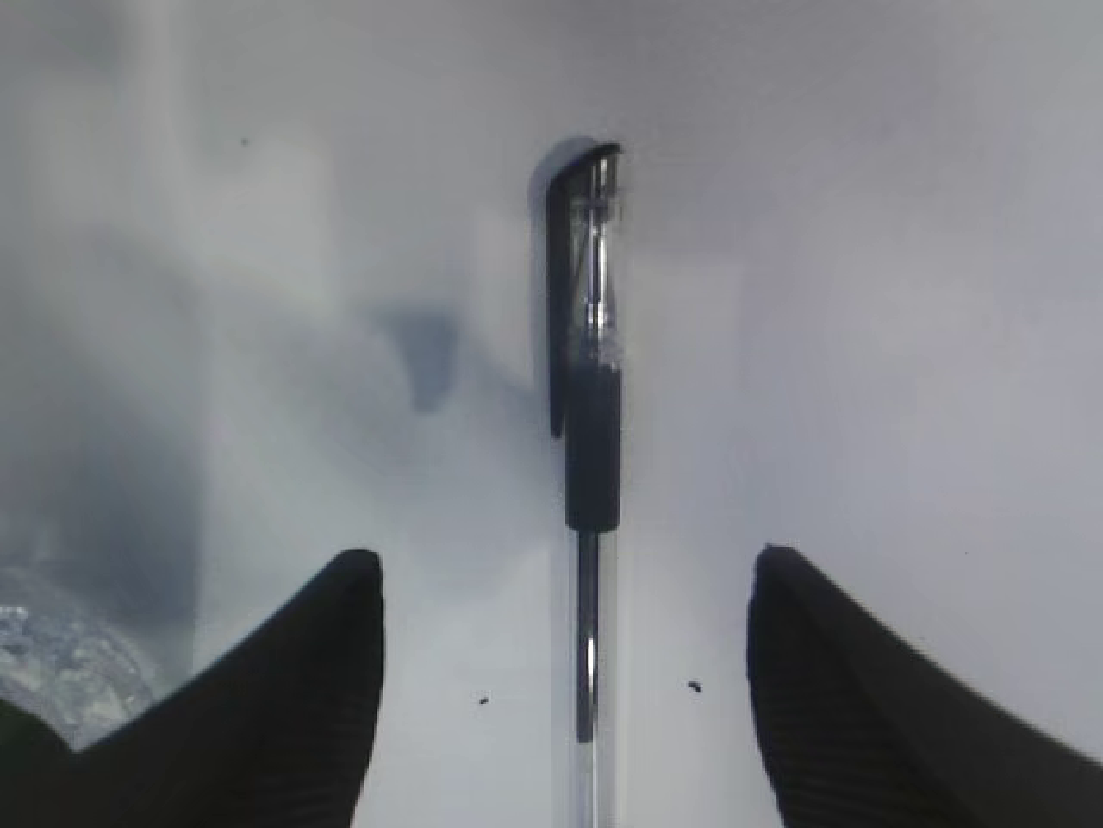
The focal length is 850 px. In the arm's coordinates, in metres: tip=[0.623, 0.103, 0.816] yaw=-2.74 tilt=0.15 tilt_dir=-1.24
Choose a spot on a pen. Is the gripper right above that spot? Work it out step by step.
Pen: pixel (590, 449)
Going straight down, the gripper lands at: (562, 512)
Offset right in the image ≈ 0.005 m
Offset up in the image ≈ 0.013 m
Image right, in the arm's axes = (cos(yaw), sin(yaw)) = (cos(-2.74), sin(-2.74)) = (-0.920, -0.391)
Image up, in the arm's axes = (-sin(yaw), cos(yaw)) = (0.391, -0.920)
Move = offset right * image right + offset up * image up = 0.005 * (-0.920, -0.391) + 0.013 * (0.391, -0.920) = (0.000, -0.014) m
New position = tip + move = (0.623, 0.103) + (0.000, -0.014) = (0.623, 0.089) m
Length of the move = sqrt(0.000^2 + (-0.014)^2) = 0.014 m
Lined up (within 0.02 m)? 0.014 < 0.02, so yes
